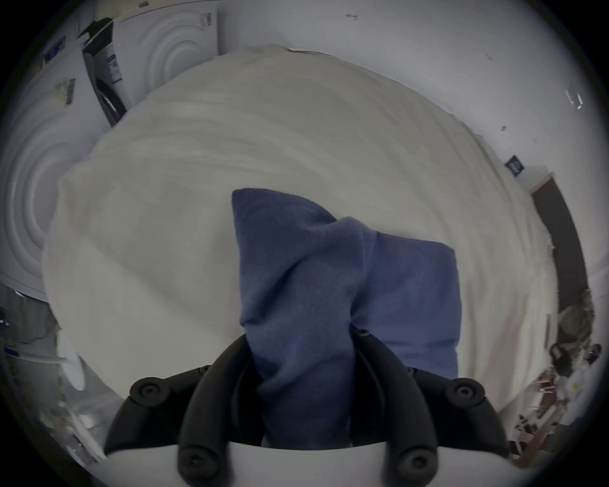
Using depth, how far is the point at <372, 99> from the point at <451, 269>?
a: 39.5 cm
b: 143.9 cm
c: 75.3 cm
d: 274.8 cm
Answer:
a
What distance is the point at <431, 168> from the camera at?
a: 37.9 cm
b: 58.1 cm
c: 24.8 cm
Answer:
c
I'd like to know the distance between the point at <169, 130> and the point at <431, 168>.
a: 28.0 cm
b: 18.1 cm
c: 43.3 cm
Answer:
c
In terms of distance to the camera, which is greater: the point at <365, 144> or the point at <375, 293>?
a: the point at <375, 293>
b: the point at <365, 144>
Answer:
b
